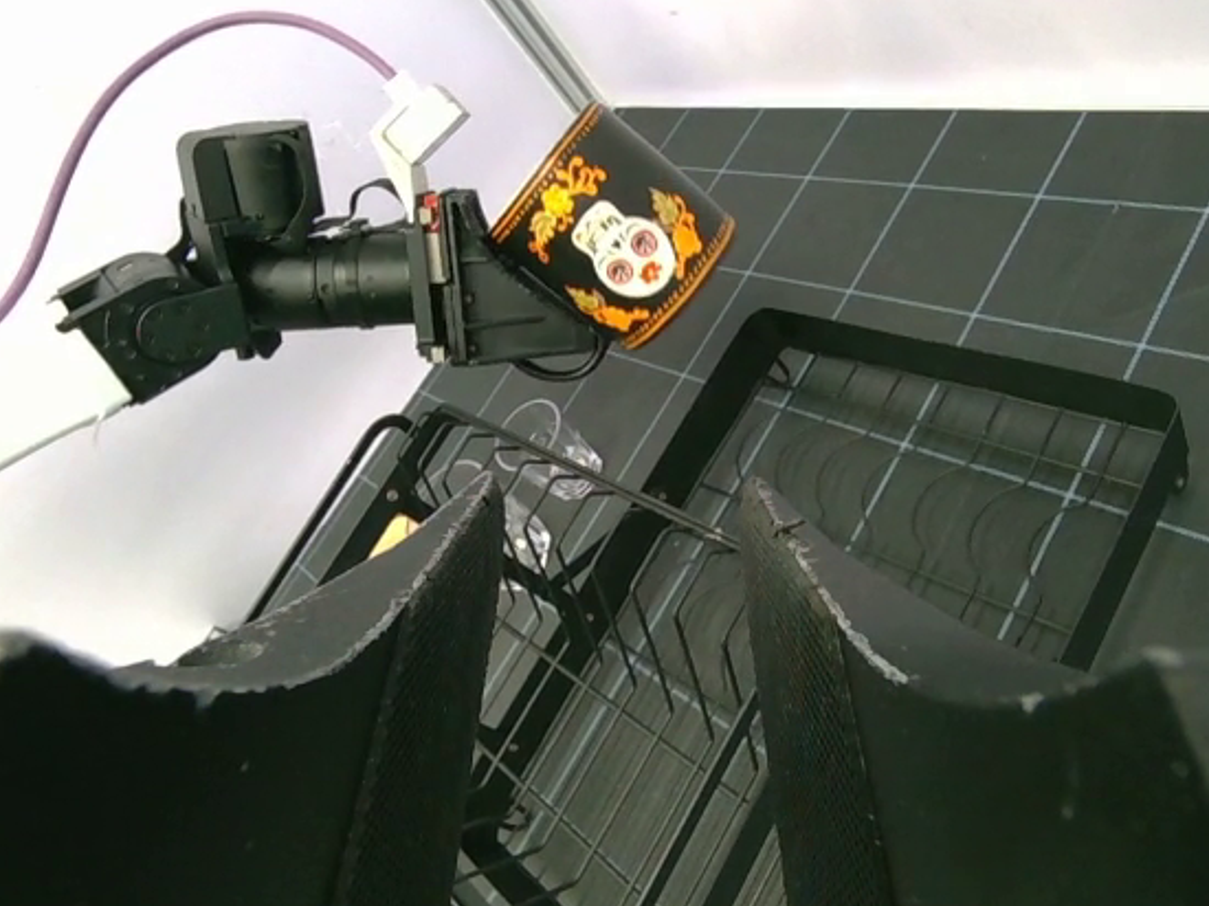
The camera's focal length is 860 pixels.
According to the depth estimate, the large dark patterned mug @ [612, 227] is 47.2 cm from the camera.
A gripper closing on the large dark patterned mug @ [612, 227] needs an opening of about 10.9 cm.
